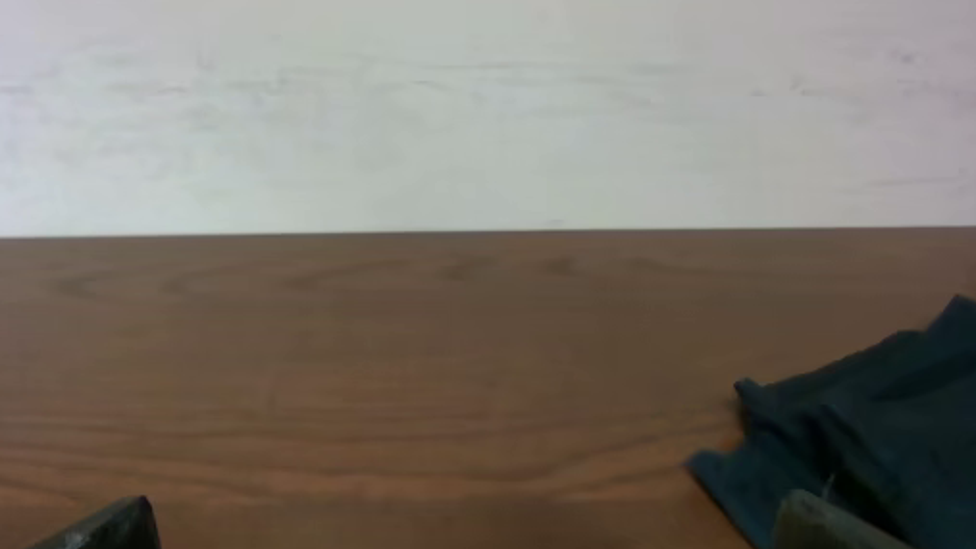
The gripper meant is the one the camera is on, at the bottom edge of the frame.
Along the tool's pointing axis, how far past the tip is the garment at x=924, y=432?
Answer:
0.207 m
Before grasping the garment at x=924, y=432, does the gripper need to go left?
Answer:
no
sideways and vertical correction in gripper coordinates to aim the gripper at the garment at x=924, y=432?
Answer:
right by 0.248 m, then down by 0.123 m
